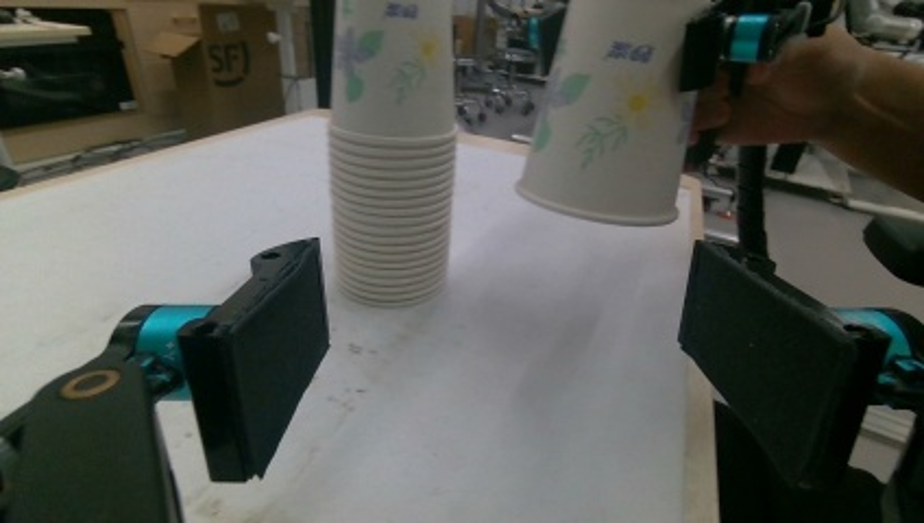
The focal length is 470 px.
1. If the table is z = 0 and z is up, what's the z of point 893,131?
about 11.7 cm
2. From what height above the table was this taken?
about 16.7 cm
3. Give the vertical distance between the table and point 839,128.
about 11.6 cm
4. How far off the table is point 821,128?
about 11.5 cm
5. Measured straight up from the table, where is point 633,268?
about 0.0 cm
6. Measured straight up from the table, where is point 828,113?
about 12.4 cm
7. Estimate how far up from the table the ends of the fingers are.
about 10.5 cm
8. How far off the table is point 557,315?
about 0.0 cm
